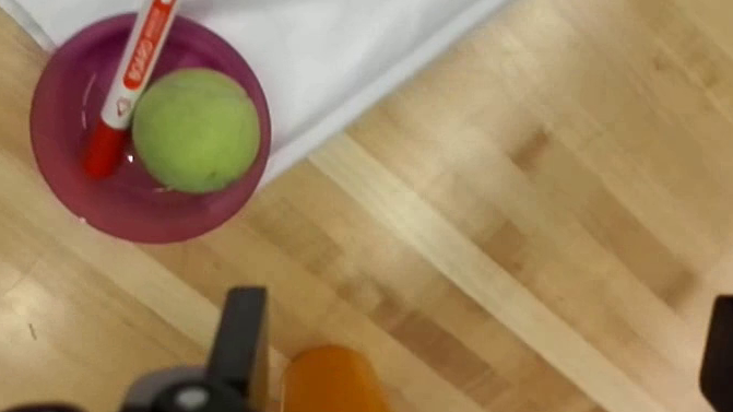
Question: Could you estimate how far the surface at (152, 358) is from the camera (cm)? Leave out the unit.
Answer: 47.8

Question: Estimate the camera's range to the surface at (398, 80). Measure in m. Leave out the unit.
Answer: 0.455

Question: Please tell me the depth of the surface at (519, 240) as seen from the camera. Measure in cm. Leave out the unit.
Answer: 49.6

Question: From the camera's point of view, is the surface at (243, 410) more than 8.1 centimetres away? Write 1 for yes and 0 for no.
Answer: 1

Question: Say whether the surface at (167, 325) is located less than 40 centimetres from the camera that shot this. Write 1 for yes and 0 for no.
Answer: 0

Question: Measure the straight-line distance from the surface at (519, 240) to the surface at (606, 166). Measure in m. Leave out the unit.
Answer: 0.069

